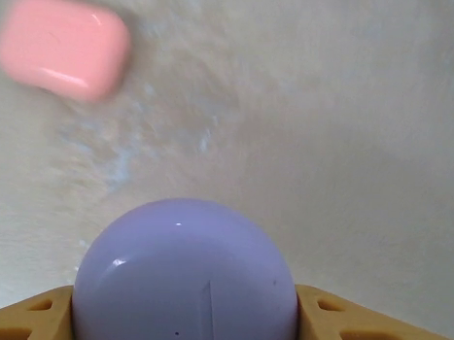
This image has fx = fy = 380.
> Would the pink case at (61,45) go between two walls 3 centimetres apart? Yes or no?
no
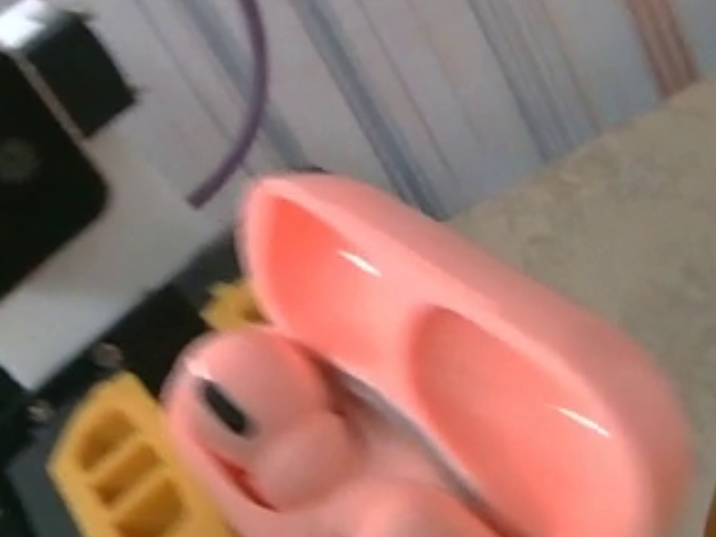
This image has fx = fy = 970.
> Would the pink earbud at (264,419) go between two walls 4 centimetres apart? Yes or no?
yes
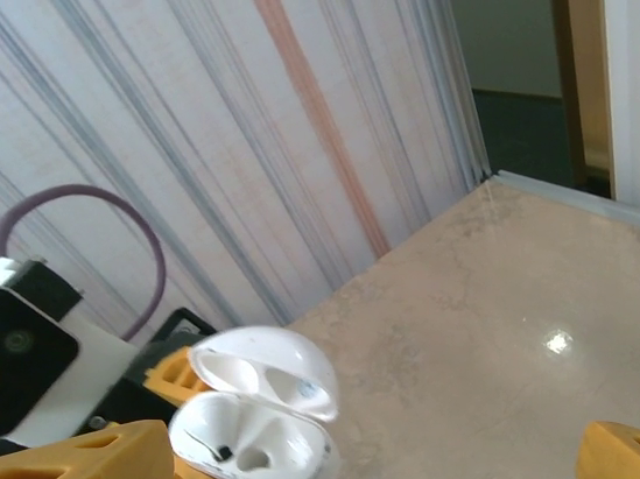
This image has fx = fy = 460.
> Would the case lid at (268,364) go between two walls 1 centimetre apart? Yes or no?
no
